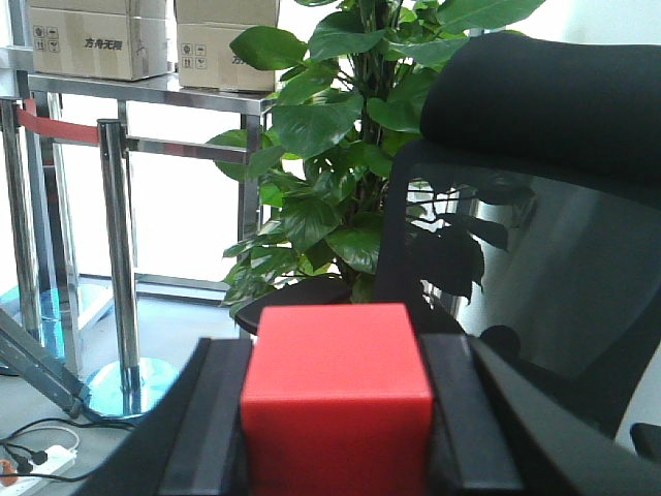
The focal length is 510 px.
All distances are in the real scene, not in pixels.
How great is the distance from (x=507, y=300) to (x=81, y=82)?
1.182m

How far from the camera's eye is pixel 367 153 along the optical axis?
3.618 ft

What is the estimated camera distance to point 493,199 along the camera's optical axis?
0.824 metres

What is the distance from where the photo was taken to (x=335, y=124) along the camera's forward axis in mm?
1054

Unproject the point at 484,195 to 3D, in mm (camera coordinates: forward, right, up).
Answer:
(829, 251, 55)

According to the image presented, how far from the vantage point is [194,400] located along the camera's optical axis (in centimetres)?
9.0

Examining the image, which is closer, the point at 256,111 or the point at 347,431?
the point at 347,431

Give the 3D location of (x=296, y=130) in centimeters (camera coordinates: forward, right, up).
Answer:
(106.4, -6.9, 20.7)

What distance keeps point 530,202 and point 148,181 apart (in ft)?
5.478

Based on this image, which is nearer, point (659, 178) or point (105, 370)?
point (659, 178)

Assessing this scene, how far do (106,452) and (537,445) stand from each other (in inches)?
62.31

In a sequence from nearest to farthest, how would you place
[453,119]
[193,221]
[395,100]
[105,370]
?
[453,119] → [395,100] → [105,370] → [193,221]

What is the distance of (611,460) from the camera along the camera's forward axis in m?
0.071

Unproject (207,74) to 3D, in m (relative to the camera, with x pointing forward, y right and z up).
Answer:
(1.366, -0.326, 0.413)

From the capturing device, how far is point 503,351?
850mm

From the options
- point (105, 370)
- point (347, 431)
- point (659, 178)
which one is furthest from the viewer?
point (105, 370)

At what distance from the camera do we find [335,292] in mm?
876

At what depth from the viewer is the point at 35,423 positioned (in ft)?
4.866

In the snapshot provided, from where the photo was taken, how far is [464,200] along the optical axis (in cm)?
84.7

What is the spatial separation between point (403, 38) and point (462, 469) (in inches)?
49.67

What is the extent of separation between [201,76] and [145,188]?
87.2 centimetres

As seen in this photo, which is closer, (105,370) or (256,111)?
(256,111)

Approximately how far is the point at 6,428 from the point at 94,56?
1066 millimetres
